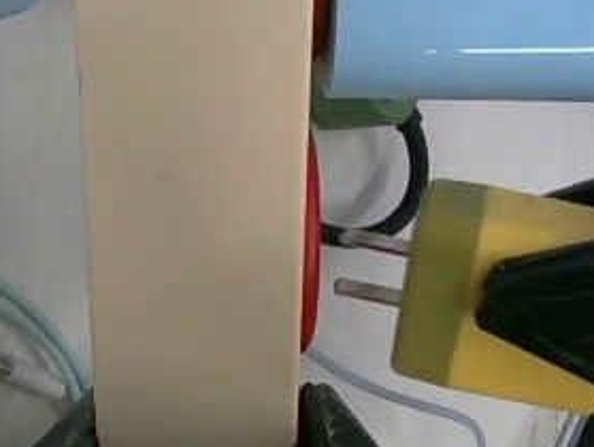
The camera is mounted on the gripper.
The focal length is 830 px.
In camera coordinates, the point at x=471, y=41 has a depth of 100 mm.
In camera coordinates, the point at x=162, y=211 has a depth of 100 mm.
In camera coordinates, the point at x=484, y=362 has a depth of 173 mm.
In camera coordinates, the point at x=122, y=152 has a depth of 97 mm.
In camera coordinates, the point at x=365, y=262 has a depth of 301 mm.
In camera coordinates, the point at x=269, y=11 has a depth of 93 mm.
